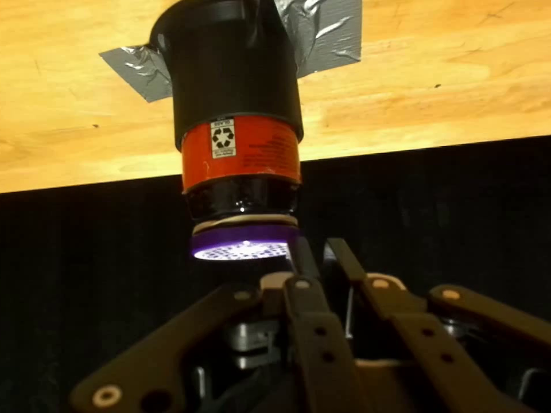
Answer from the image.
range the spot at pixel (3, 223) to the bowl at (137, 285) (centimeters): bowl not visible
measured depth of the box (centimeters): not in this picture
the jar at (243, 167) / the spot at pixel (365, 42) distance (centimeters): 14
